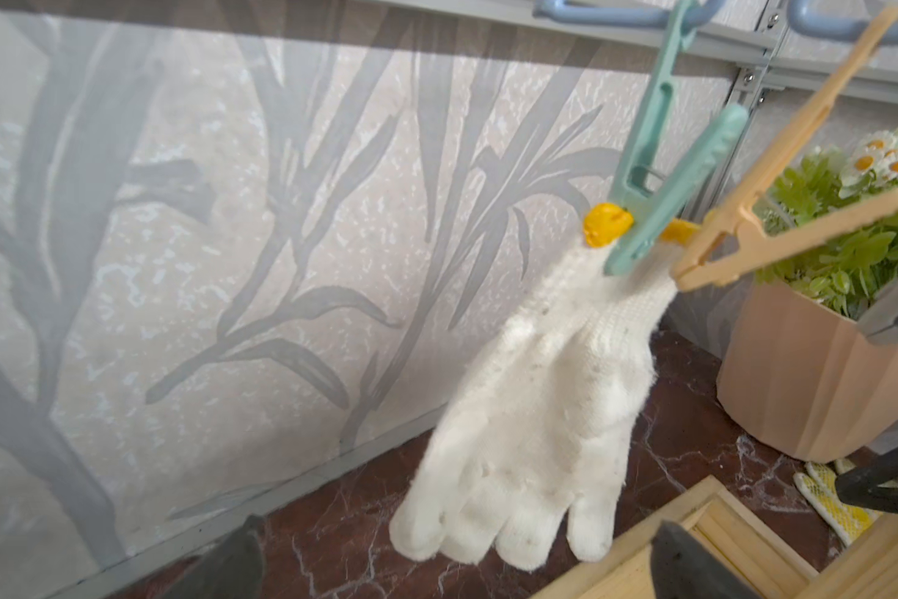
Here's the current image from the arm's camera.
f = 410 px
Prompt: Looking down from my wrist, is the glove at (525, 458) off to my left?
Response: No

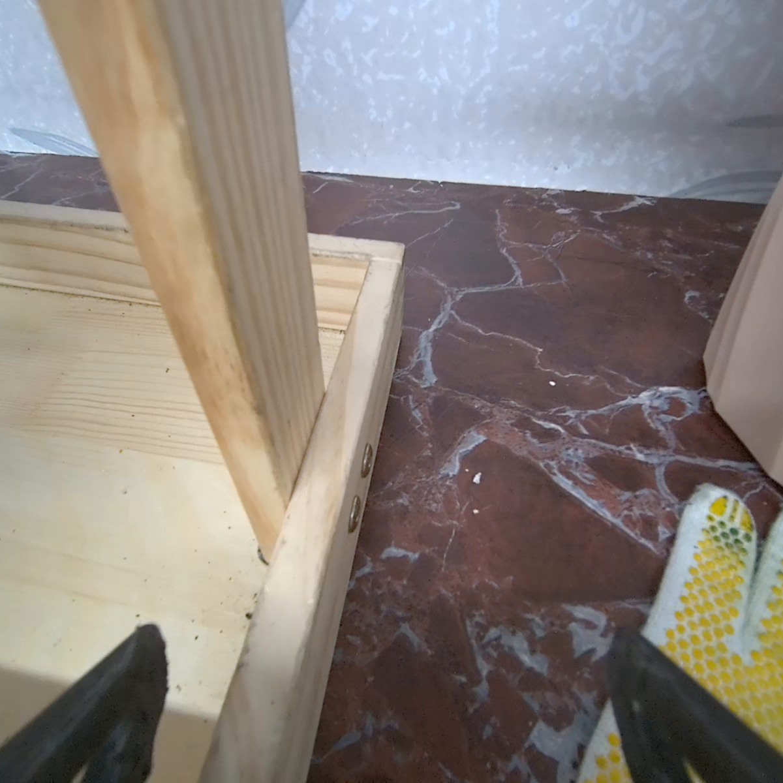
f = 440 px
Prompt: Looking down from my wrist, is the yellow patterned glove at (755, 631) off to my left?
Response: No

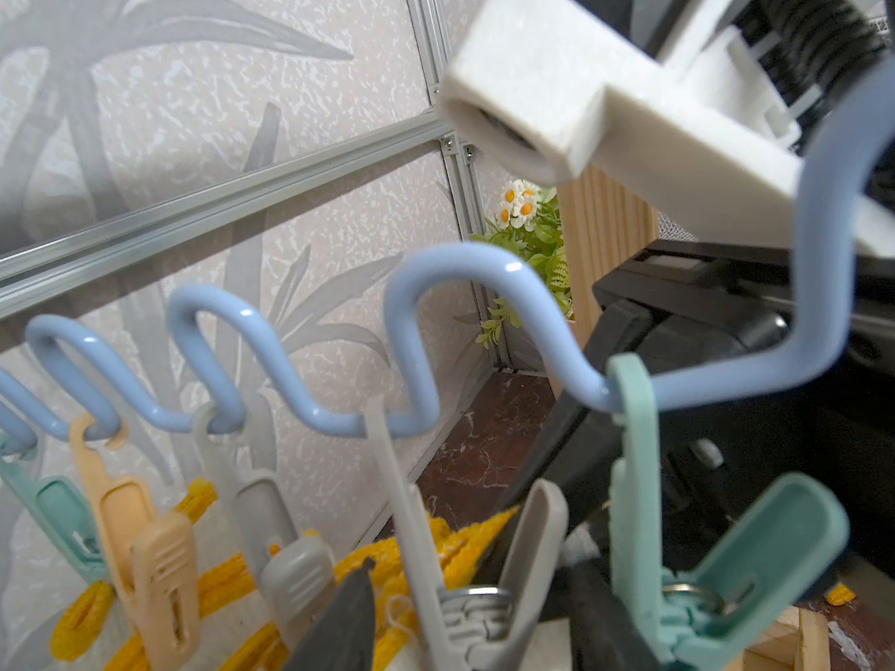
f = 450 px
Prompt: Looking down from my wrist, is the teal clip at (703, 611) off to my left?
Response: No

